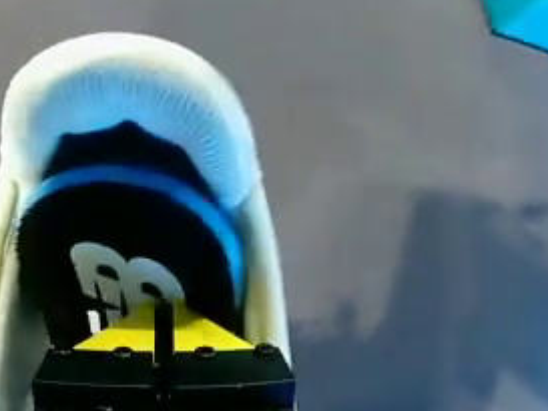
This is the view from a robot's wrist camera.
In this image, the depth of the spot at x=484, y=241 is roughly 9 inches.
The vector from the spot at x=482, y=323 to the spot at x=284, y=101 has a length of 7 inches.
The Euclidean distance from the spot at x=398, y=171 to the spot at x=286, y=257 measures 3 inches.
